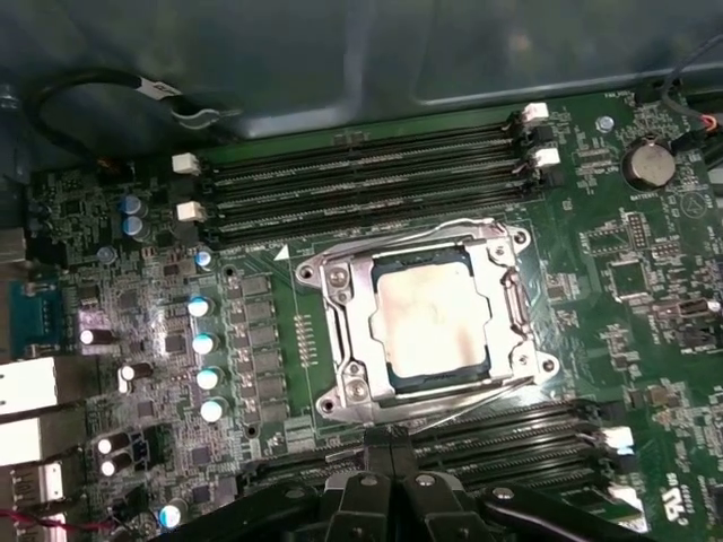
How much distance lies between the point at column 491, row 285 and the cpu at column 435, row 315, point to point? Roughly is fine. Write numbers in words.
twenty-eight millimetres

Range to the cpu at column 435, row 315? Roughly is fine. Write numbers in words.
one hundred eighty-two millimetres

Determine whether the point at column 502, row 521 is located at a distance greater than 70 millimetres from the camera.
yes

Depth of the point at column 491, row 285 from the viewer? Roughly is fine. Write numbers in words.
one hundred eighty-seven millimetres

